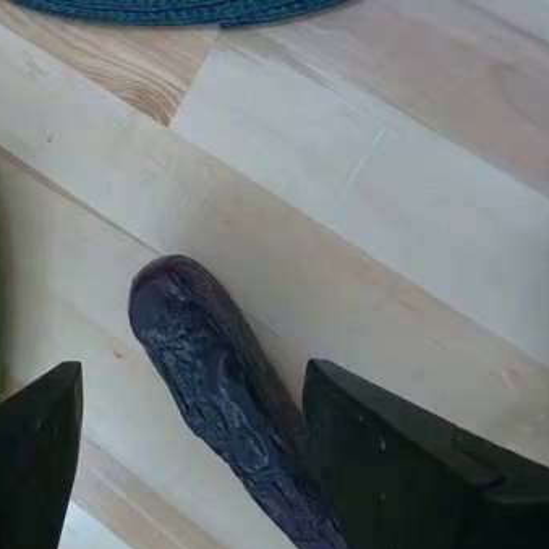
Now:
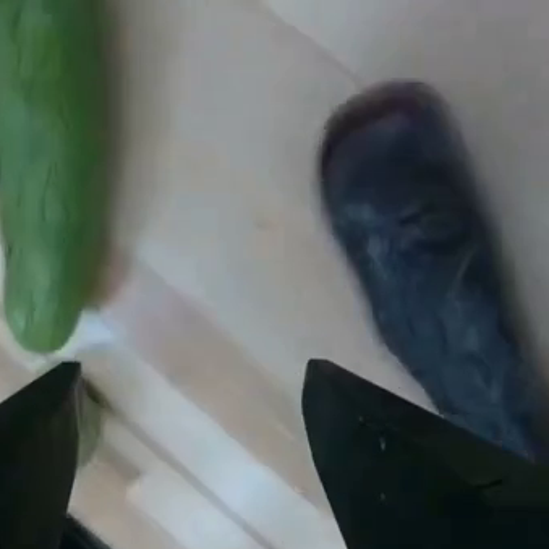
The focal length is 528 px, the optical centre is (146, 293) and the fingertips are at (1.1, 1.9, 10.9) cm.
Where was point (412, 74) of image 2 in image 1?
[183, 252]
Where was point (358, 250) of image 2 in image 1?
[159, 362]
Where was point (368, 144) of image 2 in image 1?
[149, 293]
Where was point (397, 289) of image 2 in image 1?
[187, 386]
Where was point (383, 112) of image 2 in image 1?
[156, 274]
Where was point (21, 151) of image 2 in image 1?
out of view
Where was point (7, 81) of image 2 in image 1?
out of view
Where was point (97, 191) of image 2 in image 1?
out of view
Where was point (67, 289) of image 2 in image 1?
out of view
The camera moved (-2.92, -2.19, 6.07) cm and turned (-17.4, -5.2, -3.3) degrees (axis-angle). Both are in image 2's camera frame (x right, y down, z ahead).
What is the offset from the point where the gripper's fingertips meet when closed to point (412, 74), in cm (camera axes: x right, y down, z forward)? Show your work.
Same point in image 1: (183, 252)
Lens distortion: small
With the camera's turn undone = (183, 252) rotated by (17.4, 5.2, 3.3) degrees = (244, 84)
Disparity in x = 244 - 412 = -168 px
Pixels from centre = 244 - 146 = 98 px
Depth = (focal length × move right - pixels from centre × move ahead) / disparity = (528 × (-2.92) - 98 × 6.07) / (-168) = (-1541.76 - 594.86) / (-168) = -2136.62 / (-168) = 12.7 cm
Right of the camera = (x - centre x) × depth / focal length = (412 - 146) × 12.7 / 528 = 6.4 cm
Down from the camera = (y - centre y) × depth / focal length = (74 - 293) × 12.7 / 528 = -5.3 cm
From the fingertips = (right, down, depth) - fingertips = (6.4, -5.3, 12.7) - (1.1, 1.9, 10.9) = (5.3, -7.2, 1.8) cm
Between the fingers? no
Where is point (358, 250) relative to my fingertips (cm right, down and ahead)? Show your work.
Same point in image 1: (159, 362)
Lens distortion: small
With the camera's turn undone = (159, 362) rotated by (17.4, 5.2, 3.3) degrees = (208, 202)
Disparity in x = 208 - 358 = -150 px
Pixels from centre = 208 - 146 = 62 px
Depth = (focal length × move right - pixels from centre × move ahead) / disparity = (528 × (-2.92) - 62 × 6.07) / (-150) = (-1541.76 - 376.34) / (-150) = -1918.1 / (-150) = 12.8 cm
Right of the camera = (x - centre x) × depth / focal length = (358 - 146) × 12.8 / 528 = 5.1 cm
Down from the camera = (y - centre y) × depth / focal length = (250 - 293) × 12.8 / 528 = -1.0 cm
From the fingertips = (right, down, depth) - fingertips = (5.1, -1.0, 12.8) - (1.1, 1.9, 10.9) = (4.0, -2.9, 1.9) cm
Between the fingers? no
